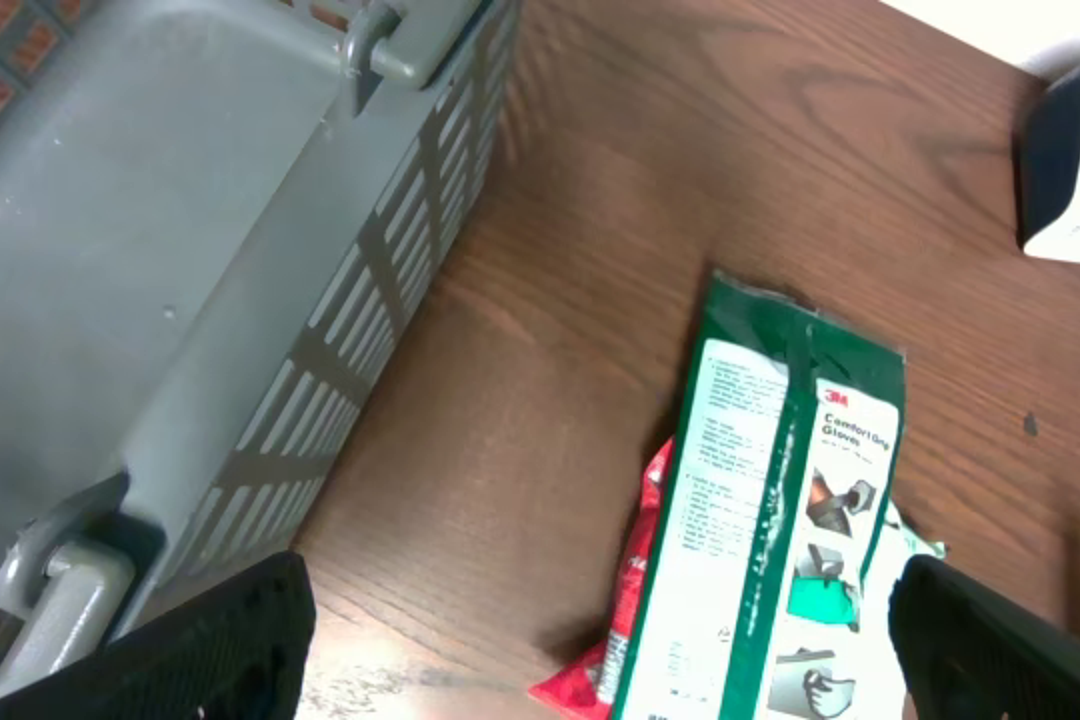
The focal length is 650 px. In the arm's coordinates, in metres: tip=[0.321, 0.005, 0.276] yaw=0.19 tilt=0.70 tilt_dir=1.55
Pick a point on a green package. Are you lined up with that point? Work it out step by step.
Green package: at (777, 499)
Spot straight below the gripper: (505, 529)
Error right in the picture ≈ 0.143 m
Error up in the picture ≈ 0.018 m
Picture right, in the arm's axes = (cos(yaw), sin(yaw)) = (cos(0.19), sin(0.19)) = (0.982, 0.189)
Picture up, in the arm's axes = (-sin(yaw), cos(yaw)) = (-0.189, 0.982)
Move = error right × picture right + error up × picture up = 0.143 × (0.982, 0.189) + 0.018 × (-0.189, 0.982) = (0.137, 0.045) m
Goal = tip + move = (0.321, 0.005) + (0.137, 0.045) = (0.458, 0.050) m
Length of the move = √(0.137² + 0.045²) = 0.144 m
Lined up (within 0.02 m)? 0.144 ≥ 0.02, so no
